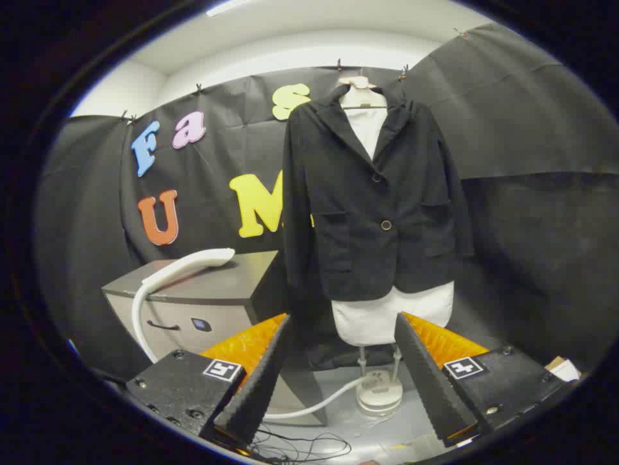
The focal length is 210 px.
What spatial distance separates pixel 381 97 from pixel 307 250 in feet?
1.836

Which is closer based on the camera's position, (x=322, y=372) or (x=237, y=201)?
(x=237, y=201)

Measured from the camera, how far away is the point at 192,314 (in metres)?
0.353

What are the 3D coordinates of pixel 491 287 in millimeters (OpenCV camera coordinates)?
(725, 263, 573)

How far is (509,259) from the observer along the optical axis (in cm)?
46.2

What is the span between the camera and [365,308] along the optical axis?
1.595 feet

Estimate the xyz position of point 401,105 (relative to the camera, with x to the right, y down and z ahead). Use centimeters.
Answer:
(22.8, -40.1, 42.1)

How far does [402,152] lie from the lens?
0.451 m

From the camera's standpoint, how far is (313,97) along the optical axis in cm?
79.2

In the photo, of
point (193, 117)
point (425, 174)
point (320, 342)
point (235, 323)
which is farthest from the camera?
point (320, 342)

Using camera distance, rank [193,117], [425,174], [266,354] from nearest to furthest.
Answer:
[266,354]
[425,174]
[193,117]

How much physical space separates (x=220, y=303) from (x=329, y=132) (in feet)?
1.646

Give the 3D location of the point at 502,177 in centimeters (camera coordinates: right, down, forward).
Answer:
(60.1, -21.4, 42.0)

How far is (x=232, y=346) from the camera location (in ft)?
0.307

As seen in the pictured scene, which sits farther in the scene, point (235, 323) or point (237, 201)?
point (237, 201)

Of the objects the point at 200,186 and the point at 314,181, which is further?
the point at 200,186

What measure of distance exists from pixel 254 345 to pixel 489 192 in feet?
2.587

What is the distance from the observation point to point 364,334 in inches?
19.55

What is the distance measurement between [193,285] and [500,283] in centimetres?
101.1

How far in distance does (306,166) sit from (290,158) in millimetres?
65

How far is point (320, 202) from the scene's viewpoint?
50.0cm

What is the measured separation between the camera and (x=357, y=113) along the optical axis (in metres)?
0.465

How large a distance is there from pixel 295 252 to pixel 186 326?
0.365 metres
